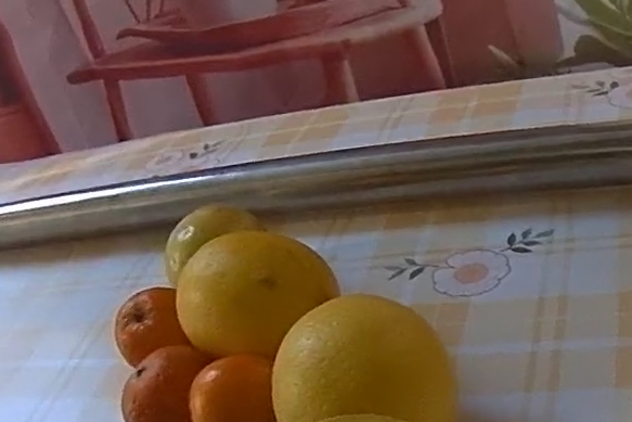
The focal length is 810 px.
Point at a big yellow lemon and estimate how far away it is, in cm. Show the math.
Position in the image: (364, 354)
Opposite edges: (274, 364), (451, 365)
Size in pixels = sqrt((451 - 274)**2 + (365 - 364)**2) = 177 px
Real size ~ 5.1 cm
Depth = focal length * real size / size in pixels = 810 * 5.1 / 177 = 23.3 cm
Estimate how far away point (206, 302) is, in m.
0.279
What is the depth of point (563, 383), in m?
0.260
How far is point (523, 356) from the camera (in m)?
0.275
